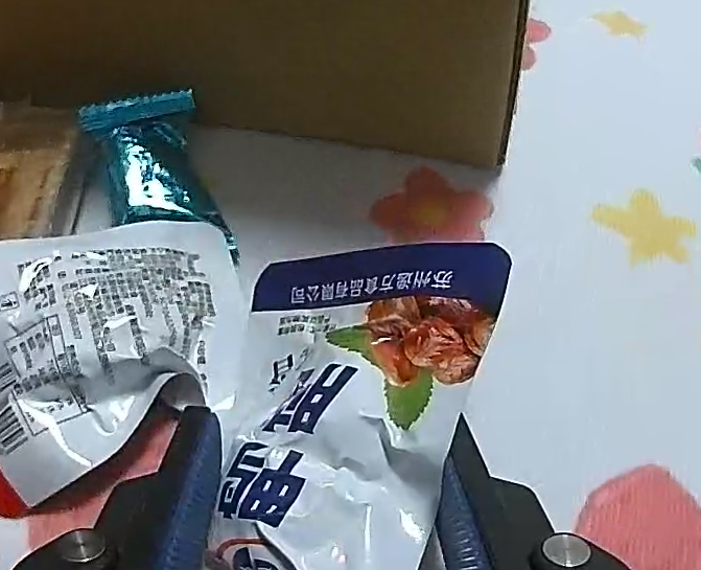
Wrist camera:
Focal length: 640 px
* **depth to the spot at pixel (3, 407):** 132 mm
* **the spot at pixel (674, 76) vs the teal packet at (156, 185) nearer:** the teal packet at (156, 185)
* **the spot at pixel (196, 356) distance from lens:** 147 mm
